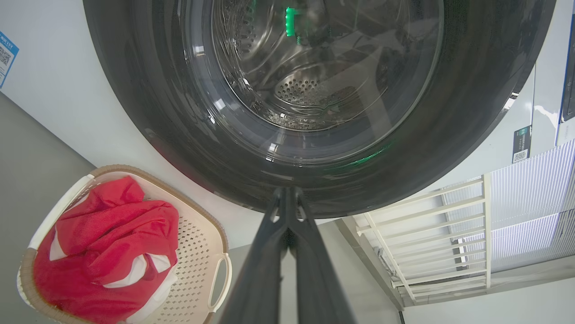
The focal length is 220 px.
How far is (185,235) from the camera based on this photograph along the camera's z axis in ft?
1.57

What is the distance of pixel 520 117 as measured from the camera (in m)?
0.29

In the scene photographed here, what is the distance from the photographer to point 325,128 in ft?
1.17

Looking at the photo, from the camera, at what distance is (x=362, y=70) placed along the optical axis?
0.31 meters

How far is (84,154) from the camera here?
15.77 inches

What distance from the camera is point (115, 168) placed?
34.9cm

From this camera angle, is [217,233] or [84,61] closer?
[84,61]

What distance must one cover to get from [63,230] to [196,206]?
20.1cm

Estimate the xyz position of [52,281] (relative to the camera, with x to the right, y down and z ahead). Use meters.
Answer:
(-0.323, 0.171, 0.281)

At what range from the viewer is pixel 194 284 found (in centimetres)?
44.4

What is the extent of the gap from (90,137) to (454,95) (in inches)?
21.89

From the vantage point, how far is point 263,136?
36.7cm

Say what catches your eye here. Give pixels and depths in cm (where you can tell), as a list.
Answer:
- door (179, 134): 31.7 cm
- white railing (426, 234)

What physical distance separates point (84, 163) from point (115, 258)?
0.24m

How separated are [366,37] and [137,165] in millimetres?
435

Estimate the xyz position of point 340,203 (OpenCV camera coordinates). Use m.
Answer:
(0.086, 0.076, 0.358)
